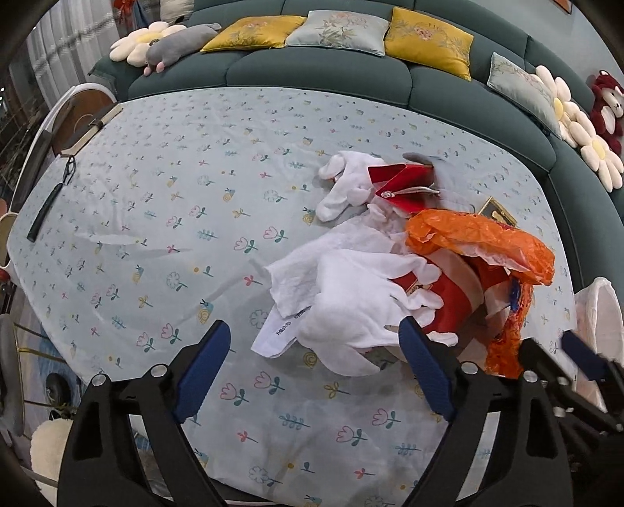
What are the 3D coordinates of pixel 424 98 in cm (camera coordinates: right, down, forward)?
(37.8, -52.5, 62.6)

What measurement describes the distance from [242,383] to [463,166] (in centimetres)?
39.7

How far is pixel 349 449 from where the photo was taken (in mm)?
137

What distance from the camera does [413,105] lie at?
65.4cm

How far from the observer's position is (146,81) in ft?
2.370

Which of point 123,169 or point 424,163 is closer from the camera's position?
point 424,163

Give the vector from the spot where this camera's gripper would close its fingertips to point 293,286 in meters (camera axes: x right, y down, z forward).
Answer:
(-0.013, -0.012, 0.029)

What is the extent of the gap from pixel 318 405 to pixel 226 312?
0.107 metres

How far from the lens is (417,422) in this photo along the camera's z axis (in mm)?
146

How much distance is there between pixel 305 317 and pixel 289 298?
29 millimetres

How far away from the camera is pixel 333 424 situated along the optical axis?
14.8 cm

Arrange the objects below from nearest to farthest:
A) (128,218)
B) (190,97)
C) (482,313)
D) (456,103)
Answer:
(482,313) → (128,218) → (190,97) → (456,103)

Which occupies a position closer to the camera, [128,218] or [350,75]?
[128,218]

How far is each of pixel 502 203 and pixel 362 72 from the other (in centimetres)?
67.0

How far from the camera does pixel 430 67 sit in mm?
695

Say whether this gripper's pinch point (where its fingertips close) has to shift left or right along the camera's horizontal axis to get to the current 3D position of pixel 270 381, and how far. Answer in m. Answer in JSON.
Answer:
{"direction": "left", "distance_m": 0.032}

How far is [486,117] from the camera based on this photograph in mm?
586

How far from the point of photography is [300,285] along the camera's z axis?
0.160 m

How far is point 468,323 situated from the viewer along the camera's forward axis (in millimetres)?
186

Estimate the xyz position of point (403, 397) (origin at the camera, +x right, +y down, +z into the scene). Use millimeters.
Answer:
(72, 115, 158)

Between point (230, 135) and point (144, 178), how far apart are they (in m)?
0.146

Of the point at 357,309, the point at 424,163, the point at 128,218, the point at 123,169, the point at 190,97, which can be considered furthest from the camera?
the point at 190,97

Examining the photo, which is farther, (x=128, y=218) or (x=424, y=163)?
(x=128, y=218)

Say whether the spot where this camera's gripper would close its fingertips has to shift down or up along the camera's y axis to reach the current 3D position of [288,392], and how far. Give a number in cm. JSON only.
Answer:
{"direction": "down", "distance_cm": 7.1}

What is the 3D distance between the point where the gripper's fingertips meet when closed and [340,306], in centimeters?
1.7

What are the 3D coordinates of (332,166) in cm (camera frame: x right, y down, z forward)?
(2.2, -9.7, 25.8)

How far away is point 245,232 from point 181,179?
0.135 meters
